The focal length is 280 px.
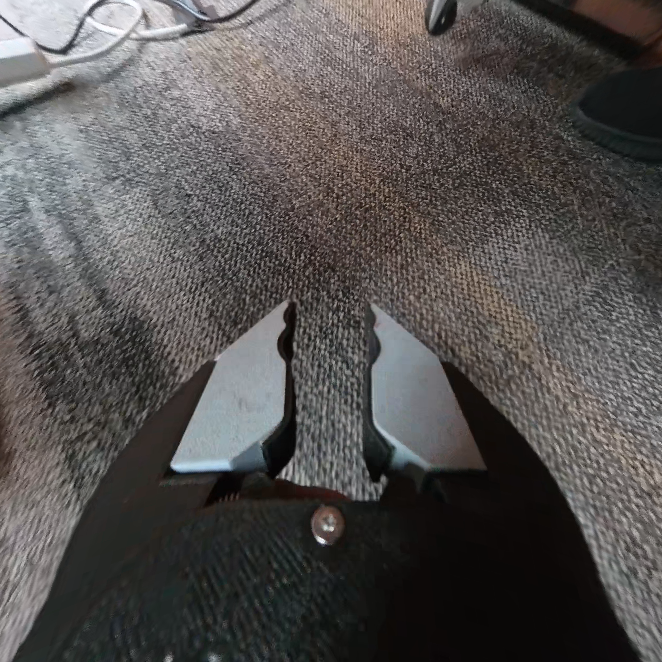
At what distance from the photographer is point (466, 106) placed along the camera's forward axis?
1.365 feet

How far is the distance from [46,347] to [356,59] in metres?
0.617

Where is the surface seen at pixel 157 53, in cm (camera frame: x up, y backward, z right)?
(49.5, -49.5, -31.0)

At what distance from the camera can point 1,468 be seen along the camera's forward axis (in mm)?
278

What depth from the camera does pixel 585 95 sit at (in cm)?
40.2

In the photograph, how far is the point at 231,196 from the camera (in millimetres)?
380

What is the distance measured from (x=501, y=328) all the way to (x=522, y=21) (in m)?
0.573

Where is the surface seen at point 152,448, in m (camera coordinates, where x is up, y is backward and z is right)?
(-0.028, -0.066, -0.043)

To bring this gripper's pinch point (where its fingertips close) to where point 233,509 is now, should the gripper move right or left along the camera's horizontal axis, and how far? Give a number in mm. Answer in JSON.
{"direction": "left", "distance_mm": 18}

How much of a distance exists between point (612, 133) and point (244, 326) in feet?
1.788

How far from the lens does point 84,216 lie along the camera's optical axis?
1.245 feet

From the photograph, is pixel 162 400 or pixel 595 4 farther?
pixel 595 4

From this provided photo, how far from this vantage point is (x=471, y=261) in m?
0.331

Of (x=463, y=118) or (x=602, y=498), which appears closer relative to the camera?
(x=602, y=498)

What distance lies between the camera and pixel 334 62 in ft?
1.525

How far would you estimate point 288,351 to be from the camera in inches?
4.12

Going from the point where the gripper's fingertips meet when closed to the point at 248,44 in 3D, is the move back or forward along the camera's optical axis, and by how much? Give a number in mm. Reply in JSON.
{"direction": "forward", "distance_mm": 340}

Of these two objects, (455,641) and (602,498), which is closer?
(455,641)

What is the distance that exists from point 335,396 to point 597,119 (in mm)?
516

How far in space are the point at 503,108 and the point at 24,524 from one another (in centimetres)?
76.1

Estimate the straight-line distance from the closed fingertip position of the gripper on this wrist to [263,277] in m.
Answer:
0.207

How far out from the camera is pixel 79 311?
33.2 cm

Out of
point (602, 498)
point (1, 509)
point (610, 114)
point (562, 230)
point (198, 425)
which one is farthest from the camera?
point (610, 114)

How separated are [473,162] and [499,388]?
307 mm

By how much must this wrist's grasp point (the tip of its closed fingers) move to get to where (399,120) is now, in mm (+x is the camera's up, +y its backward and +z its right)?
(299, -261, 102)

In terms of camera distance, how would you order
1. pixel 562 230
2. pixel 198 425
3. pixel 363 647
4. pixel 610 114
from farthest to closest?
pixel 610 114 > pixel 562 230 > pixel 198 425 > pixel 363 647

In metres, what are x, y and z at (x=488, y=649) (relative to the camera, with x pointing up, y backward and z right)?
(-0.043, -0.038, 0.021)
